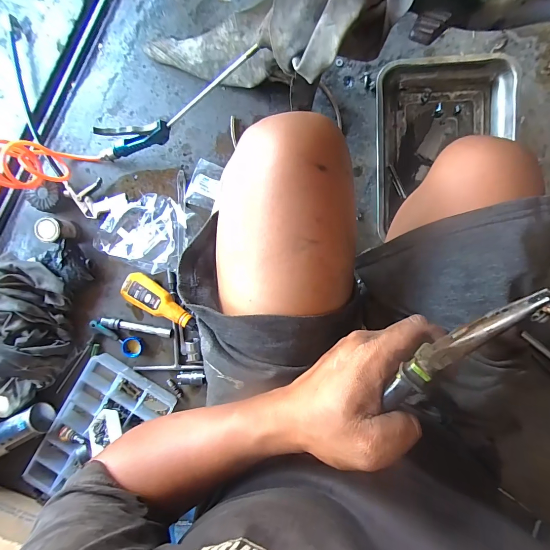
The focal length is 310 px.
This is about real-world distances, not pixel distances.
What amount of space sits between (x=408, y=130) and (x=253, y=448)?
635mm

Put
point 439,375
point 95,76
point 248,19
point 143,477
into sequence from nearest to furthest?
point 143,477, point 439,375, point 248,19, point 95,76

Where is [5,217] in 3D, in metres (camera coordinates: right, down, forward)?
(-0.576, -0.122, 0.653)

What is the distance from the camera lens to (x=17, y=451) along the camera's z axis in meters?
0.632

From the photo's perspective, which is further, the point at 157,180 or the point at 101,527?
the point at 157,180

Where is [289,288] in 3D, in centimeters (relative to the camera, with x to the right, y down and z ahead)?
(1.3, 1.2, 27.5)

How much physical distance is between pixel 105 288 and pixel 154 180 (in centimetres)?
25.7

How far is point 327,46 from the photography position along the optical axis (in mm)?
301

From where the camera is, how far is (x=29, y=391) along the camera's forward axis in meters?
0.646

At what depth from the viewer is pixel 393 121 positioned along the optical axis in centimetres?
60.6

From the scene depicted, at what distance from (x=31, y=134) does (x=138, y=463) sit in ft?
2.322

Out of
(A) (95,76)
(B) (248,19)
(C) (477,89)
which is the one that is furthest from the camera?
(A) (95,76)

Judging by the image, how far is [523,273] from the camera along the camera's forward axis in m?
0.281

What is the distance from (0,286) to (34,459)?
0.375 metres

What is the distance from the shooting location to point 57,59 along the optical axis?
65.5 centimetres

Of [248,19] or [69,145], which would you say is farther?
[69,145]

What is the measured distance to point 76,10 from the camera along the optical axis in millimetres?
638

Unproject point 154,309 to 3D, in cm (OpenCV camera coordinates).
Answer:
(-24.3, 7.0, 61.7)

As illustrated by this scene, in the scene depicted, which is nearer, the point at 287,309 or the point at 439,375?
the point at 287,309

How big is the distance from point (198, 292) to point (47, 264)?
1.638ft

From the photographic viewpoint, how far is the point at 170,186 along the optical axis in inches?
25.22

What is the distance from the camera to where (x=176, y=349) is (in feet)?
2.139

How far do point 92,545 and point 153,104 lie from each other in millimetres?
699
